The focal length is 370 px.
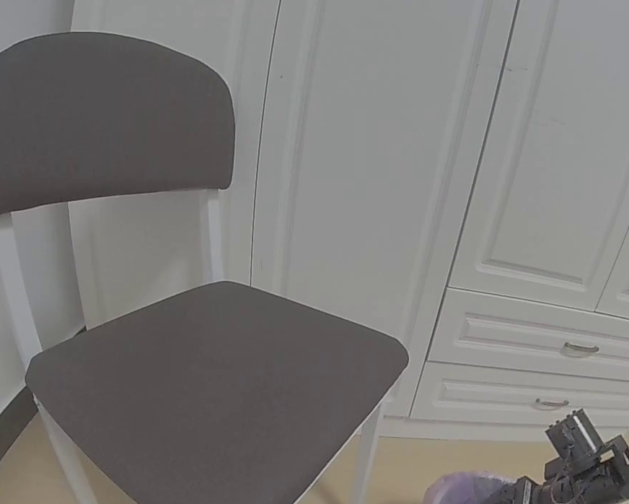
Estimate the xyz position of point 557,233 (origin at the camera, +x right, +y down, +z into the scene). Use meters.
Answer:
(0.505, -0.063, 0.700)

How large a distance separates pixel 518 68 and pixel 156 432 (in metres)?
0.78

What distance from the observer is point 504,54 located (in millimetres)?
615

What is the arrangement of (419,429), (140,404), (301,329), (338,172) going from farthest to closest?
(419,429) > (338,172) > (301,329) > (140,404)

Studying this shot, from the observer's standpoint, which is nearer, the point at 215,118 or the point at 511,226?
the point at 215,118

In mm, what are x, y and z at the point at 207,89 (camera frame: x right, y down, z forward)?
(-168, -254, 584)

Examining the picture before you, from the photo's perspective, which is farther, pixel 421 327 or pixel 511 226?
pixel 421 327

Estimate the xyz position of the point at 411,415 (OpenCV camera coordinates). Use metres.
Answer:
(0.240, 0.409, 0.860)

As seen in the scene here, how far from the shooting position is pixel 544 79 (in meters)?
0.62

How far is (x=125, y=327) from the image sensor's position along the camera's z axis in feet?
1.58

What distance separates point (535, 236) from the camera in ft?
2.32

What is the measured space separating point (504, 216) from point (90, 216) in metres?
0.83

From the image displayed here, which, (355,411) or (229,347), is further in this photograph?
(229,347)

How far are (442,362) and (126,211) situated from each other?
751 millimetres

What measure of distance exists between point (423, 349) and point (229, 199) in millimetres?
517

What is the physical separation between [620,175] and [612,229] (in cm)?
12.5

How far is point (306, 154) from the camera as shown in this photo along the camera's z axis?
2.283ft

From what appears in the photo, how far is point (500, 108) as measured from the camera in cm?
64.3

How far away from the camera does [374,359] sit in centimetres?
46.3

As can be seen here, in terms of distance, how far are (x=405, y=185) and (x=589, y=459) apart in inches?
21.60

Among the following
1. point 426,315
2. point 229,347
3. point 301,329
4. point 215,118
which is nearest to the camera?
point 229,347

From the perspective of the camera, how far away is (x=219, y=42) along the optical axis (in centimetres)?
64.7

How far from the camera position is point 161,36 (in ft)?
2.12
